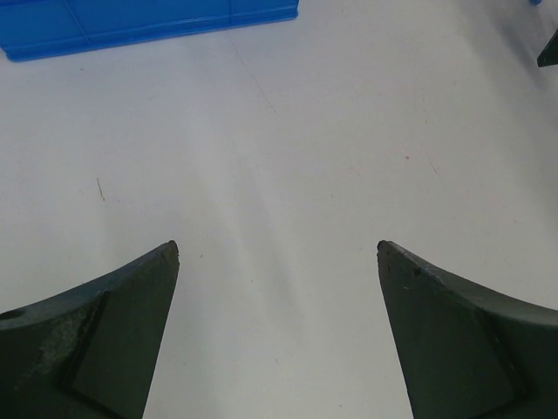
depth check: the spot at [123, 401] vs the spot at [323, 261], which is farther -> The spot at [323, 261]
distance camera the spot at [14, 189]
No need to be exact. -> 33 cm
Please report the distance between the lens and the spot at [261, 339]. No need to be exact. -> 33 cm
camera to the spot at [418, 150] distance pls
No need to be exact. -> 40 cm
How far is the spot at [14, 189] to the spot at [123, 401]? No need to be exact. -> 33 cm
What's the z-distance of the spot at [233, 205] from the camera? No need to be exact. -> 36 cm
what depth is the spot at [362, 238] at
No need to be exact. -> 36 cm
